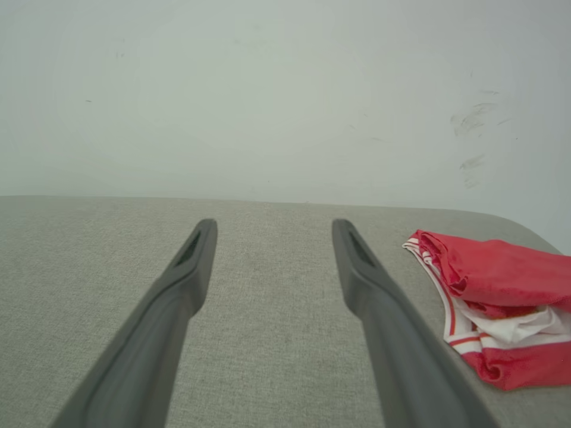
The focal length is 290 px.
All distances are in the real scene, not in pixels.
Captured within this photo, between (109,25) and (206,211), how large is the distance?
1.563ft

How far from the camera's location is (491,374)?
21.5 centimetres

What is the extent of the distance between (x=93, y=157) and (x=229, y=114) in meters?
0.382

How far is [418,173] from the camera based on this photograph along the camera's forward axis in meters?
0.651

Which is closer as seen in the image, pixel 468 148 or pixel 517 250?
pixel 517 250

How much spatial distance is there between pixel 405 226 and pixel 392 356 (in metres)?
0.383

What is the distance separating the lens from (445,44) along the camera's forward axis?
21.33 inches

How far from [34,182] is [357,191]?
34.28 inches

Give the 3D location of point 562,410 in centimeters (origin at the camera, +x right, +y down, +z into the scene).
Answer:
(19.5, 13.9, 20.0)

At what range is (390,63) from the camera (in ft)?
1.852

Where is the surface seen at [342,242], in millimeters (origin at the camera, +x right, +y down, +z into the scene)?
(18, 9, 95)

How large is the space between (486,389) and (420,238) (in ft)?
0.566

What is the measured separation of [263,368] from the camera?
0.221 m

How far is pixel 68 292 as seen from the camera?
0.932 feet

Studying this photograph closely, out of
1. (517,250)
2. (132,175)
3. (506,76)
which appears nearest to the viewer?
(517,250)

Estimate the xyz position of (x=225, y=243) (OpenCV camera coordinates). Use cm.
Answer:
(-7.8, 3.7, 36.5)

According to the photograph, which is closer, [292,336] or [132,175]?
[292,336]

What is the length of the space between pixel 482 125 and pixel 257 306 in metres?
0.597

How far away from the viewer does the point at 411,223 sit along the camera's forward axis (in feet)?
1.414

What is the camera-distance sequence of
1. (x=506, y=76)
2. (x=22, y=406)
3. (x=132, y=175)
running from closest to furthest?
(x=22, y=406) → (x=506, y=76) → (x=132, y=175)

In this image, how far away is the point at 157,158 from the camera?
69.0 centimetres

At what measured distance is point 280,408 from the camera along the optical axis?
0.197 metres

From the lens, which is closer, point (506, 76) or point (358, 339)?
point (358, 339)
